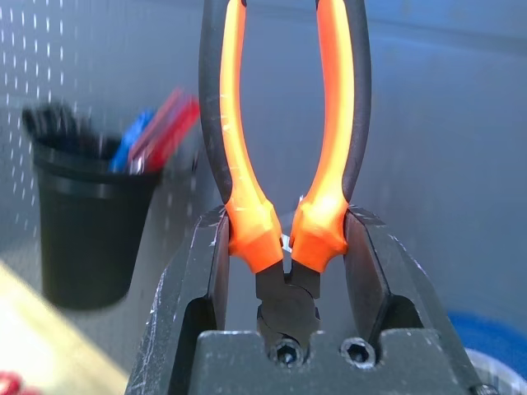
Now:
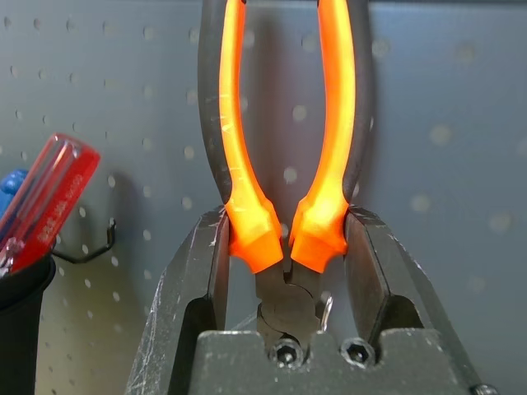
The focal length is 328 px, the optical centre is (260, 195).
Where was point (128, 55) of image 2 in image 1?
hidden
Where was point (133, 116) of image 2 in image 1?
hidden
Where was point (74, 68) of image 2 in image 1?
[187, 53]
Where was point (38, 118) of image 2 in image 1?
[154, 84]
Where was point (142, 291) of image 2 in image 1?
[208, 211]
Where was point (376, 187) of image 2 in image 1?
[373, 148]
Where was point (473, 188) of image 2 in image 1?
[429, 152]
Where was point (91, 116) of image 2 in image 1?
[193, 86]
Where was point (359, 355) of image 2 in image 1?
on the gripper
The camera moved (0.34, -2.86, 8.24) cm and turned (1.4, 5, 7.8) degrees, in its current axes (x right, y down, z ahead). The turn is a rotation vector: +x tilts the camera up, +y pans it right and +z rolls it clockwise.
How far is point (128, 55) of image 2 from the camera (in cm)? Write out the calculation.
In image 1: hidden, so can't triangulate
Depth by eye ≈ 15.3 cm
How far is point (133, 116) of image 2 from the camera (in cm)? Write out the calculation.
In image 1: hidden, so can't triangulate
Depth by eye ≈ 16.1 cm
